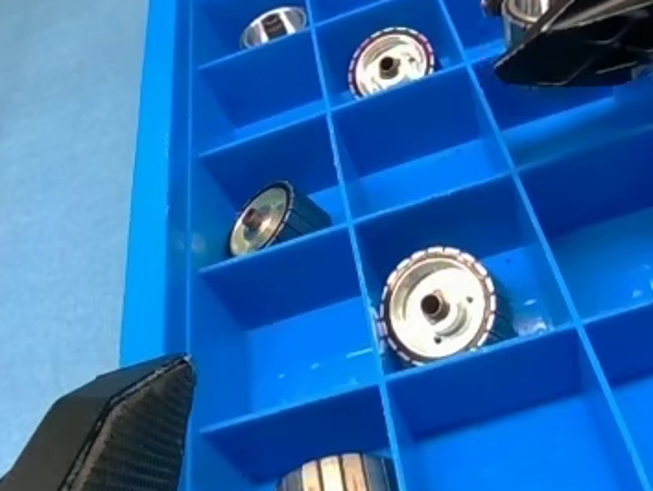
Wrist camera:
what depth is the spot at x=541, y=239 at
7.5 inches.
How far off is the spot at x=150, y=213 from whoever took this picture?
8.4 inches.
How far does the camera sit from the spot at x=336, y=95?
11.1 inches.
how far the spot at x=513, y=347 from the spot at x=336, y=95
5.5 inches.
